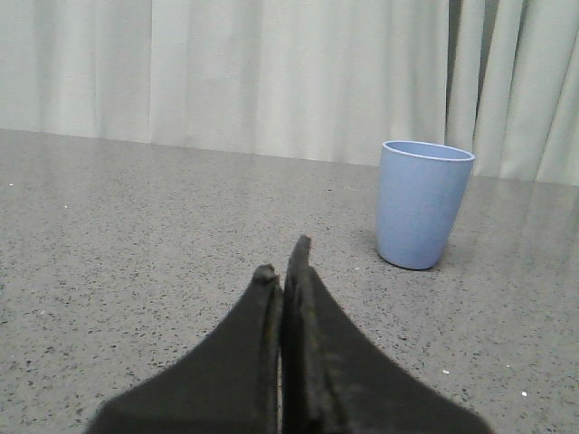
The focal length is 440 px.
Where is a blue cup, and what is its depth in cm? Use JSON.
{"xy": [422, 203], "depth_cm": 37.2}
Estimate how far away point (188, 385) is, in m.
0.064
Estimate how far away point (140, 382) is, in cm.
23.6
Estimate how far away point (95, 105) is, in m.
0.767
